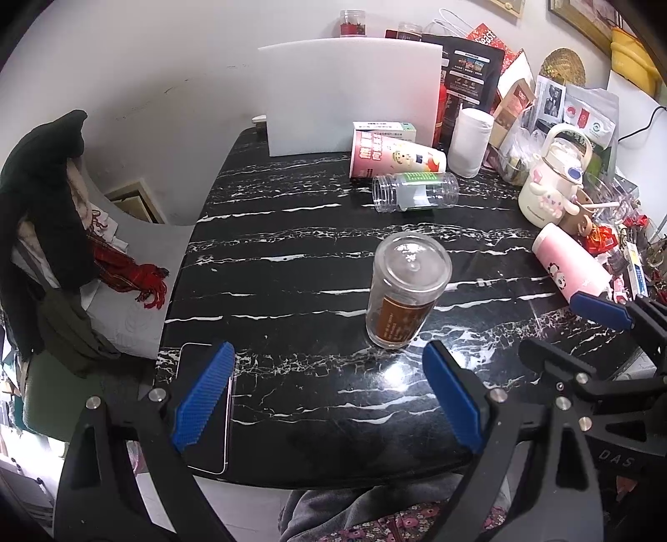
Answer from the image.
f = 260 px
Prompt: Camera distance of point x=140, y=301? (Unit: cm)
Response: Approximately 63.6 centimetres

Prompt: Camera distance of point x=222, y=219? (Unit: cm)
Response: Approximately 40.2 centimetres

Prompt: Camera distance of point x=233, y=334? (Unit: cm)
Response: Approximately 28.1 centimetres

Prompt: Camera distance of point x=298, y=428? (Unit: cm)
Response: Approximately 21.6 centimetres

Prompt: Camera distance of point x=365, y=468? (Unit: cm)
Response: Approximately 18.8 centimetres

